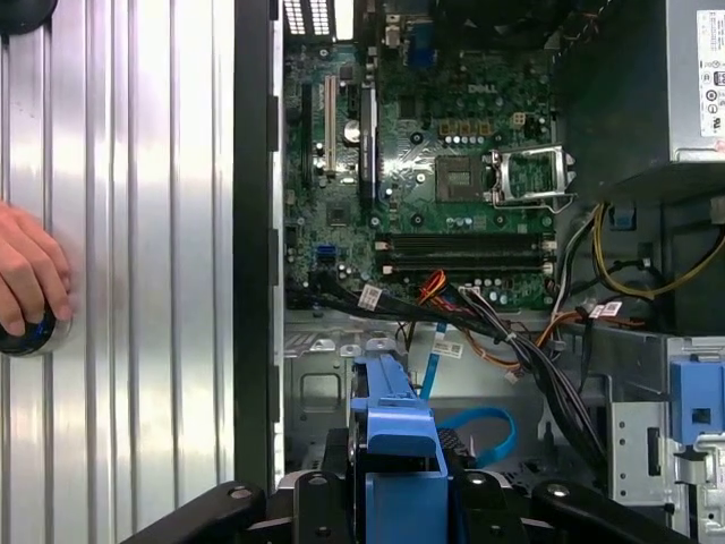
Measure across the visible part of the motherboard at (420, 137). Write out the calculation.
Actual size ≈ 22.4 cm
Endpoints: (420, 25), (420, 285)
Apparent size = 285 - 25 = 260 px
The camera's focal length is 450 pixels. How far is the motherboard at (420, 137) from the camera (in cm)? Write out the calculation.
Depth = focal length · actual size / apparent size = 450 · 22.4 / 260 = 38.8 cm
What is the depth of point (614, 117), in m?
0.331
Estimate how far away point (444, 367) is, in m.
0.424
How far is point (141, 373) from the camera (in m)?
0.424
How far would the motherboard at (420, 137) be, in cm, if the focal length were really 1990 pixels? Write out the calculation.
Depth = focal length · actual size / apparent size = 1990 · 22.4 / 260 = 171.4 cm
